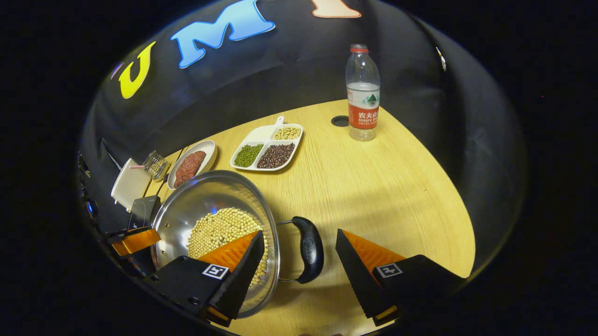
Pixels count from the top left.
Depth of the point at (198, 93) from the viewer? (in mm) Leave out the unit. 378
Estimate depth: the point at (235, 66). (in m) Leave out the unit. 0.335
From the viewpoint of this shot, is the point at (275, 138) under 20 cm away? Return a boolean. False
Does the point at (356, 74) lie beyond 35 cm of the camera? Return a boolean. False
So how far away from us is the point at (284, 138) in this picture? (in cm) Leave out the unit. 34.5
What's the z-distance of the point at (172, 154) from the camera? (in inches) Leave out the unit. 21.2
